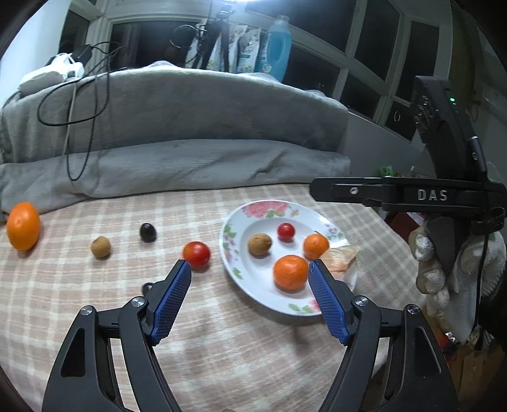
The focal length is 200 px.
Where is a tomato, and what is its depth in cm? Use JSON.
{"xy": [196, 254], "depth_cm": 19.9}
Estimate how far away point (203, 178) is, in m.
0.320
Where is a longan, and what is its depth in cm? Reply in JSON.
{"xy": [100, 247], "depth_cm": 17.5}
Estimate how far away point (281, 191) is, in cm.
37.8
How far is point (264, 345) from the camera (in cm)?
15.5
